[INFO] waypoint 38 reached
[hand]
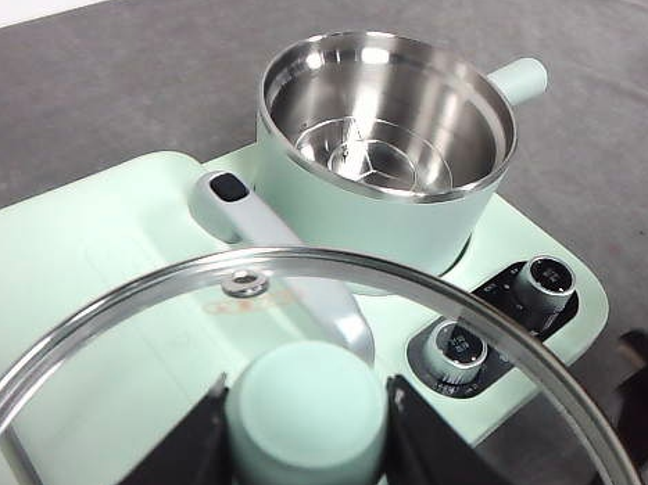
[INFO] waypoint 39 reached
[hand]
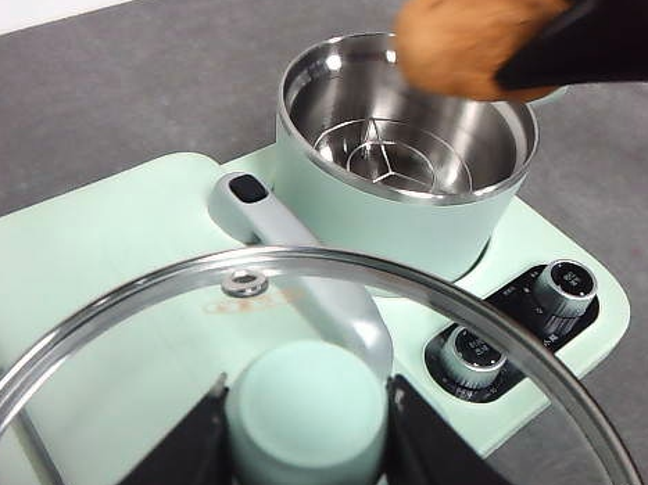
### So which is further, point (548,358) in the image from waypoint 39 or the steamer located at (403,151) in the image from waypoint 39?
The steamer located at (403,151) in the image from waypoint 39.

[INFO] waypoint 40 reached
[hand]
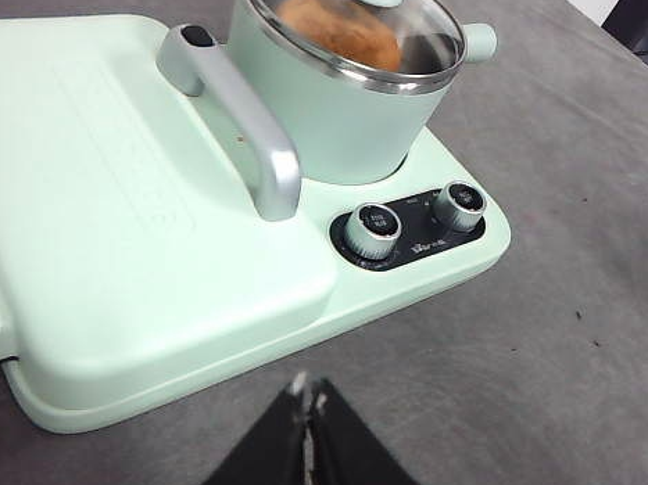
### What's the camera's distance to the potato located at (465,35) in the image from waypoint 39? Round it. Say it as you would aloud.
Twelve inches.

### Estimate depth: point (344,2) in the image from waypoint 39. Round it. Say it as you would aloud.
Twenty-nine inches.

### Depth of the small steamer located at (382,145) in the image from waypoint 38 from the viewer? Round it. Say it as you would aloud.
Eighteen inches.

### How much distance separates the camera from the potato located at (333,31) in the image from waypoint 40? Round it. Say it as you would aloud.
Seventeen inches.

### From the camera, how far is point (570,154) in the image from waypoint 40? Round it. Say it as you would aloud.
Twenty-seven inches.

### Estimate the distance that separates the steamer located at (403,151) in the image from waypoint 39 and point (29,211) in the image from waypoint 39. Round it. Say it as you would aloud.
Ten inches.

